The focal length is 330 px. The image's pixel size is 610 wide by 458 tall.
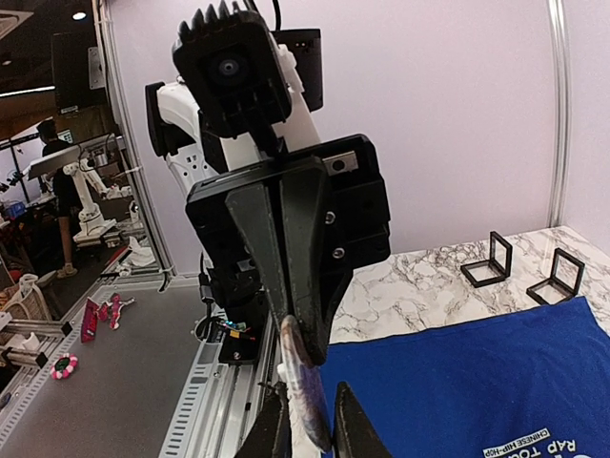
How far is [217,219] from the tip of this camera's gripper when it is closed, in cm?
9.7

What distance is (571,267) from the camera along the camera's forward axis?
1.681 feet

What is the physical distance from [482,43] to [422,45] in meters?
0.144

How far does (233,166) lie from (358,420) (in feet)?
0.465

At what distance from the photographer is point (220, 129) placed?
12.6 centimetres

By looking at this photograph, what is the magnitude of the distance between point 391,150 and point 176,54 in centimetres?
61.2

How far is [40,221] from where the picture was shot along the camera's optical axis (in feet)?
9.465

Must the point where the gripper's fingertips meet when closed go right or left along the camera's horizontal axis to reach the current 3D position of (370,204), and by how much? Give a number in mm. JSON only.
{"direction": "right", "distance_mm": 31}

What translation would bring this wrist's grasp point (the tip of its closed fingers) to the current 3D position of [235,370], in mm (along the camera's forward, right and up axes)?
(386, -114, -176)

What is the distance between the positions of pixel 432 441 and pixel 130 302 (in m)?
0.703

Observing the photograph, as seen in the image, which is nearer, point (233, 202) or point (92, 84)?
point (233, 202)

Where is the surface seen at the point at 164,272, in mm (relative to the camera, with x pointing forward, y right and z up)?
(780, -366, -115)

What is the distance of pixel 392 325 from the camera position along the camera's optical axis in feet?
1.635

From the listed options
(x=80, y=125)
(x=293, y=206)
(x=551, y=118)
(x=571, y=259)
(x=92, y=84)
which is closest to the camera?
(x=293, y=206)

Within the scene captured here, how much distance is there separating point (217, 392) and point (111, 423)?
19.0cm

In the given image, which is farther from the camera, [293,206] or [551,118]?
[551,118]

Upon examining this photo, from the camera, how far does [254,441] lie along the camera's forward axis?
61 mm

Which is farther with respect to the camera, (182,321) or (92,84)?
(92,84)

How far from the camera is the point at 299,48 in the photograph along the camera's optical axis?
0.611 ft

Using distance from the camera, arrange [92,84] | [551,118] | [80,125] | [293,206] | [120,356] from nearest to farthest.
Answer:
[293,206]
[120,356]
[551,118]
[92,84]
[80,125]

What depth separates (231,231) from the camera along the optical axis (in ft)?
0.533

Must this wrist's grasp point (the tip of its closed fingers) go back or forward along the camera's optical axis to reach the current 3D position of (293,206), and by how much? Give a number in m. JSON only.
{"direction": "forward", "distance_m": 0.034}

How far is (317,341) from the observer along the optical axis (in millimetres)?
99

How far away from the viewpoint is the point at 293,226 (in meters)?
0.122

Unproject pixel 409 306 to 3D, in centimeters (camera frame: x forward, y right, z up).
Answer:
(53.2, 17.8, -13.6)

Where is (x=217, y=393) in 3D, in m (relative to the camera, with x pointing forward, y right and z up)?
(0.436, -0.134, -0.250)

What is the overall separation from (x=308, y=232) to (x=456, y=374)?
1.252 ft
